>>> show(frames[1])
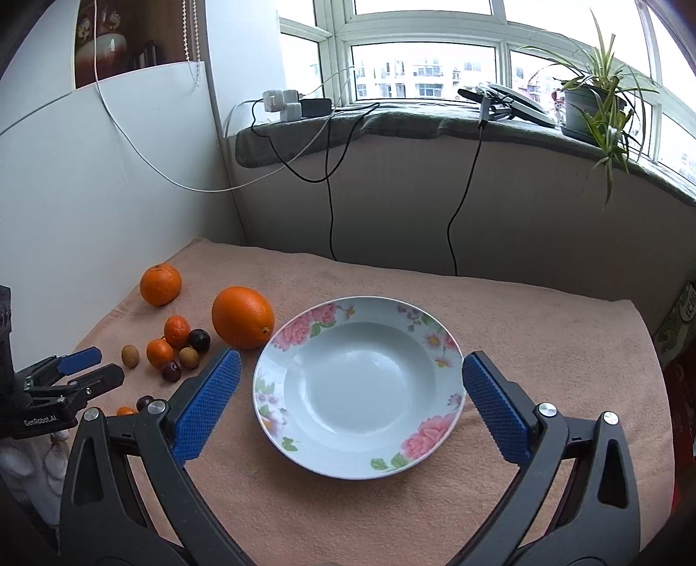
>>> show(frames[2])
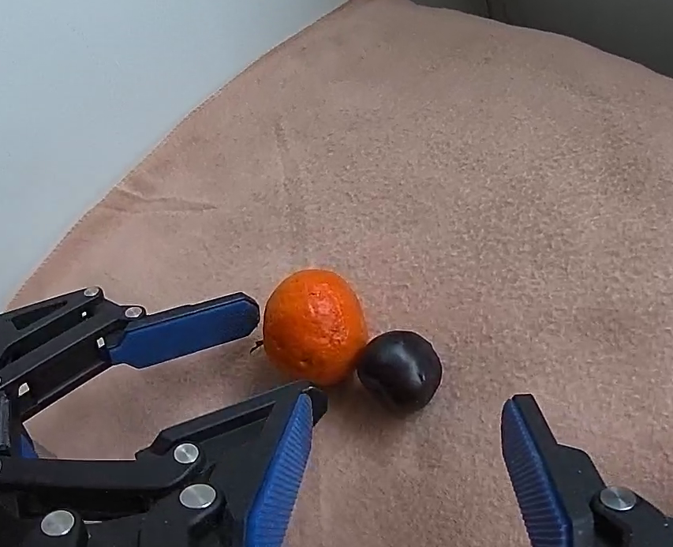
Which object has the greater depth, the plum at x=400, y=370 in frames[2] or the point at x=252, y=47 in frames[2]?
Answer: The point at x=252, y=47 in frames[2]
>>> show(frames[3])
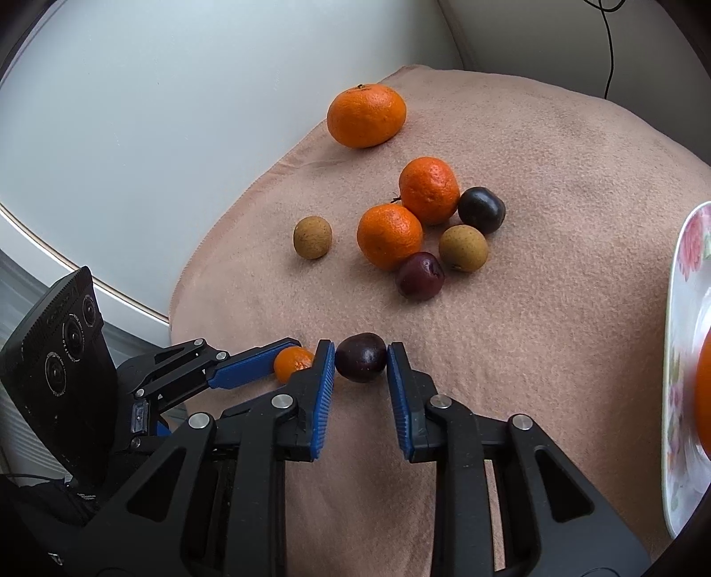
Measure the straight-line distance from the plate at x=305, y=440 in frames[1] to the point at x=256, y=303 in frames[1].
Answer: 5.6 in
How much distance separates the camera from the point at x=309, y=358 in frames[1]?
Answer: 9.7 in
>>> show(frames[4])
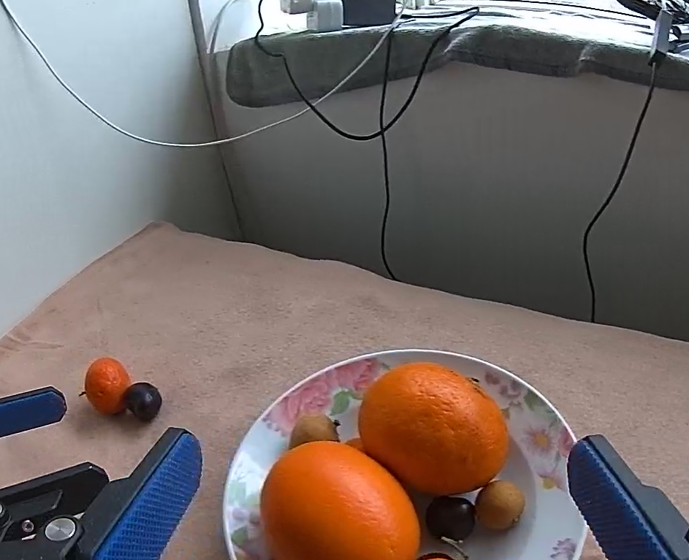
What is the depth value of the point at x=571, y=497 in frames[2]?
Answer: 2.8 in
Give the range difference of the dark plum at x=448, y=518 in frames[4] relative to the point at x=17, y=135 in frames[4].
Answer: -6.6 in
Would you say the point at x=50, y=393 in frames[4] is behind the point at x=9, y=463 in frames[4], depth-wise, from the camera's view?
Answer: No
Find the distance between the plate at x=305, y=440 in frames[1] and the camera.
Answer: 6.7 in
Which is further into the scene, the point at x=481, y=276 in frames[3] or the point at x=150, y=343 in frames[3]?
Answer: The point at x=150, y=343 in frames[3]
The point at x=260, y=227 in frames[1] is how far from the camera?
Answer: 23.6 in
